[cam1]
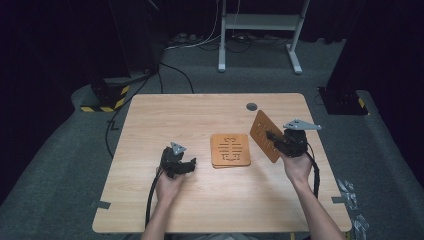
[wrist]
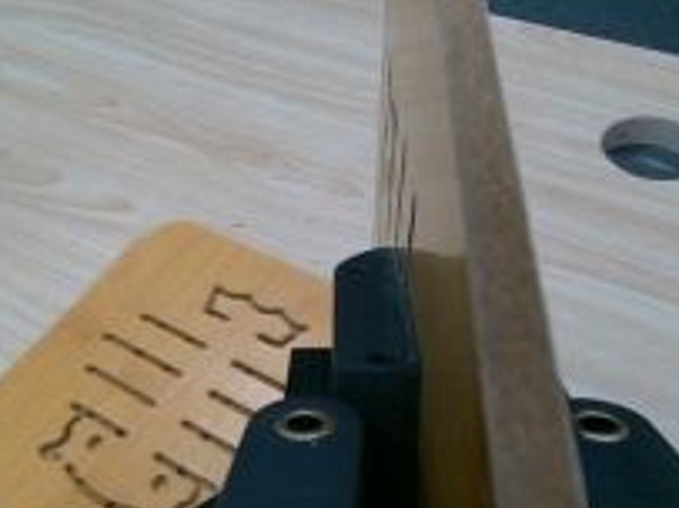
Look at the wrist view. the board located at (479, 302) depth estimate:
6.6 cm
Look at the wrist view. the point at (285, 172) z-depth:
36.4 cm
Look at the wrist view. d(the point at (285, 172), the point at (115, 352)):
12.8 cm
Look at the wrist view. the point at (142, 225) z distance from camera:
34.5 cm
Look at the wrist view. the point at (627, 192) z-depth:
33.3 cm
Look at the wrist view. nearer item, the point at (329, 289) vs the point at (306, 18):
The point at (329, 289)
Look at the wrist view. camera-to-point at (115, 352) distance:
28.4 cm
